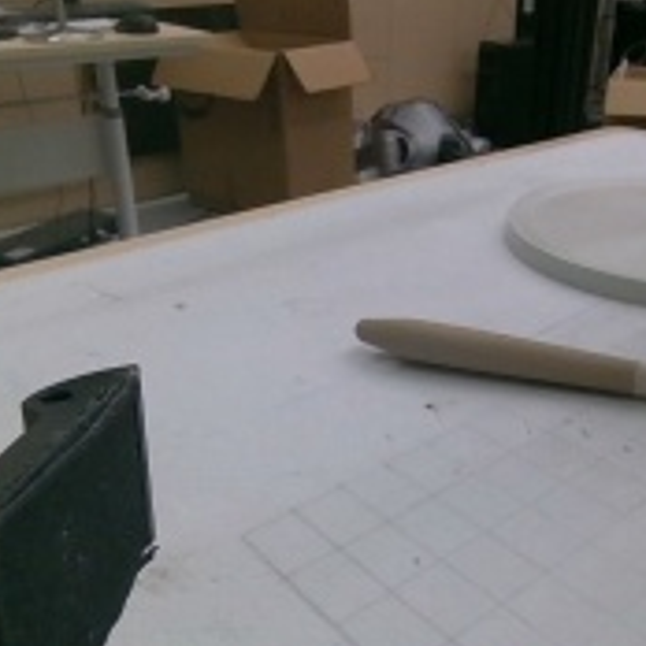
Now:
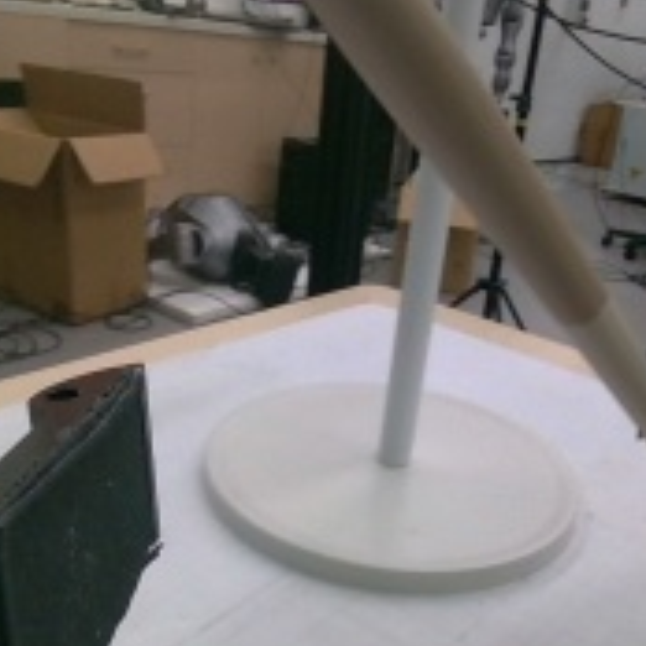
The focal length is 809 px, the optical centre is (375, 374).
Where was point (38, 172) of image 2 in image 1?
[257, 86]
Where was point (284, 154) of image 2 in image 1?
[481, 59]
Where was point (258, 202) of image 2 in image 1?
[456, 110]
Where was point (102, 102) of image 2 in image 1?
[309, 14]
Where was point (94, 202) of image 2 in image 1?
[306, 114]
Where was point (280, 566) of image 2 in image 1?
[597, 297]
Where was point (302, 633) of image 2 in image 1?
[632, 336]
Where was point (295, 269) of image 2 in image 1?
hidden
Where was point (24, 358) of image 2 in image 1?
hidden
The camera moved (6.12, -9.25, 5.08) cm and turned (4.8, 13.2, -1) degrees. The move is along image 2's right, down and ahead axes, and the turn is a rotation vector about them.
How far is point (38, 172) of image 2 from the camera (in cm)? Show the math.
Match in image 1: (257, 86)
Lens distortion: small
Corrected for the turn = (257, 86) rotated by (-4.8, -13.2, 1) degrees = (67, 142)
Parallax in y = 142 − 172 = -30 px
Pixels from centre = 142 − 374 = -232 px
Depth = (focal length × move down − pixels from centre × move ahead) / parallax = (809 × (-9.25) − (-232) × 5.08) / (-30) = (-7483.25 − (-1178.56)) / (-30) = -6304.69 / (-30) = 210.2 cm
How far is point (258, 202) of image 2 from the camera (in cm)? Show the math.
Match in image 1: (456, 110)
Lens distortion: small
Corrected for the turn = (456, 110) rotated by (-4.8, -13.2, 1) degrees = (273, 183)
Parallax in y = 183 − 202 = -19 px
Pixels from centre = 183 − 374 = -191 px
Depth = (focal length × move down − pixels from centre × move ahead) / parallax = (809 × (-9.25) − (-191) × 5.08) / (-19) = (-7483.25 − (-970.28)) / (-19) = -6512.97 / (-19) = 342.8 cm
